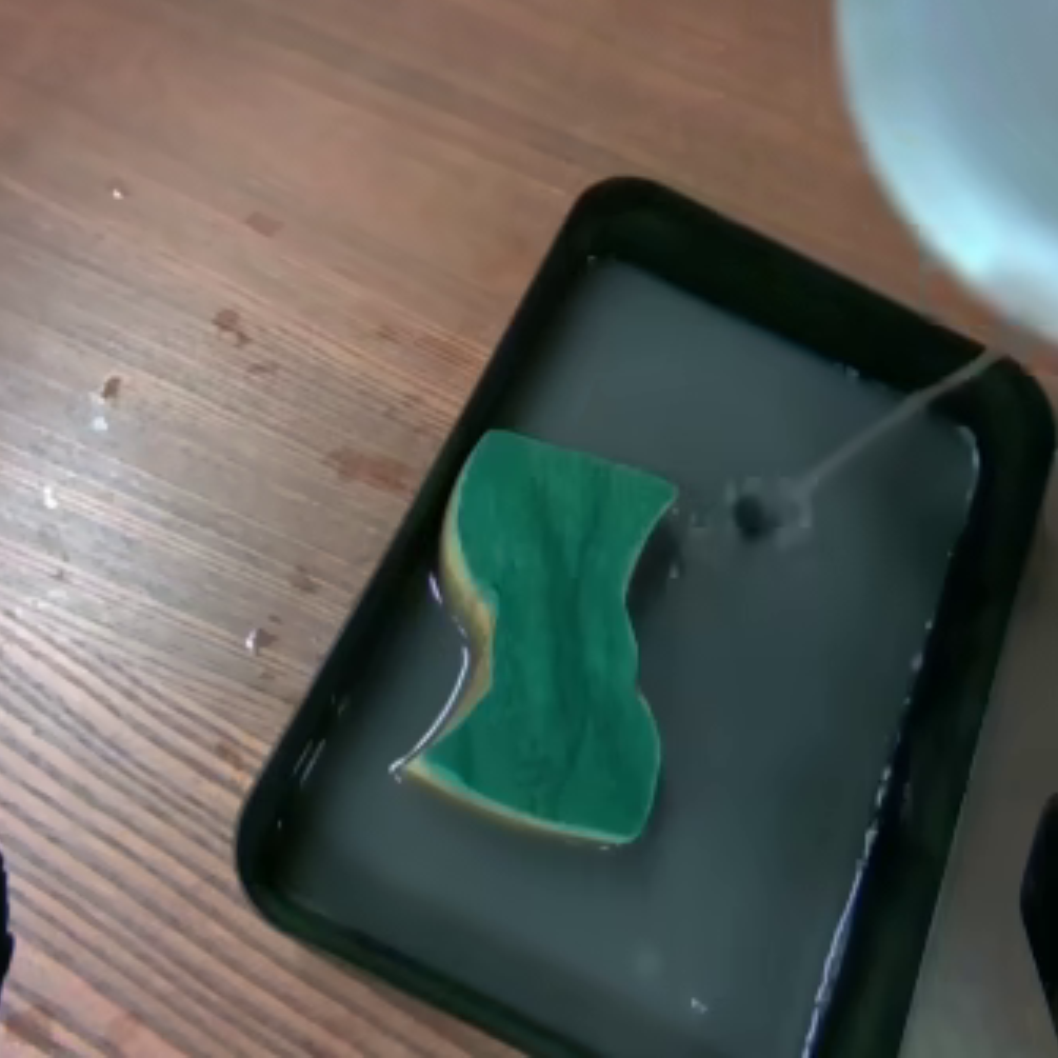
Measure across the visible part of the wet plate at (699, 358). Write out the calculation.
True span ≈ 18.9 cm
Edges: (405, 526), (958, 797)
Span in the image = √((958 − 405)² + (797 − 526)²) = 616 px
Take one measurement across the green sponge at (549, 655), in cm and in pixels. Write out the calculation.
True span ≈ 11.3 cm
Edges: (523, 824), (581, 456)
Span in the image = √((581 − 523)² + (824 − 456)²) = 373 px
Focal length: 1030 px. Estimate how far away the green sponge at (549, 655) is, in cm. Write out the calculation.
Distance = focal length × true span / span in the image = 1030 × 11.3 / 373 = 31.2 cm
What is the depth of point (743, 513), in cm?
36.3
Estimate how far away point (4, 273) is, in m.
0.353
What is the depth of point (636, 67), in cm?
44.0
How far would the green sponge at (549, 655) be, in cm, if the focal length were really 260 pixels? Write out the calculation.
Distance = focal length × true span / span in the image = 260 × 11.3 / 373 = 7.9 cm
